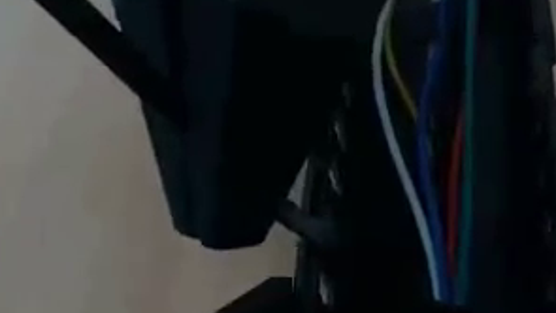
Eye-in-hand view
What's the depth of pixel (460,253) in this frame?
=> 5.2 inches
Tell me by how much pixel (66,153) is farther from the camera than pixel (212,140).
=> 4.4 inches
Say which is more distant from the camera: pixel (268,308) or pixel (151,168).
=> pixel (151,168)
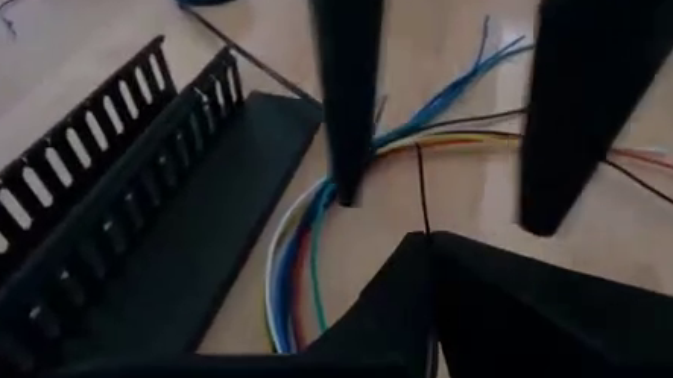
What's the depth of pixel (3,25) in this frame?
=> 16.1 inches
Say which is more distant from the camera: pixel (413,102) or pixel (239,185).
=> pixel (413,102)
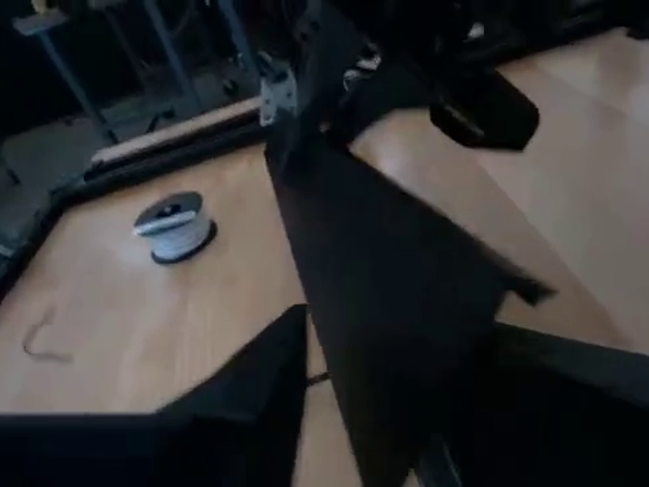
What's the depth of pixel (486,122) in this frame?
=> 8.8 inches
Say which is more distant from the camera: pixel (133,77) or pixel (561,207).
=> pixel (133,77)
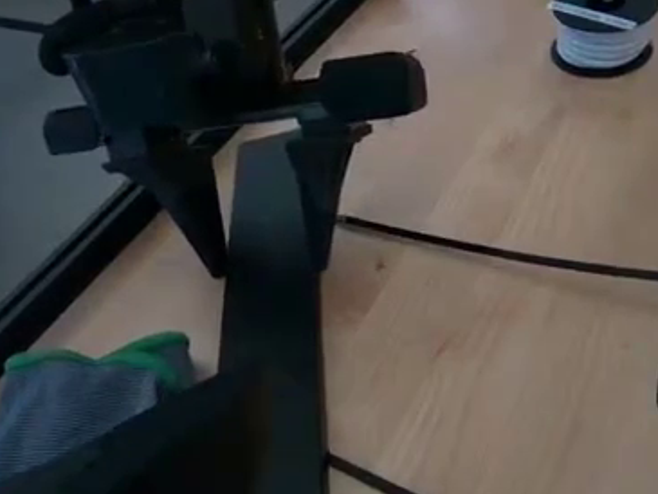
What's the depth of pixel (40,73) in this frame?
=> 102.0 inches
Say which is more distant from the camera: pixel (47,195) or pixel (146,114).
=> pixel (47,195)
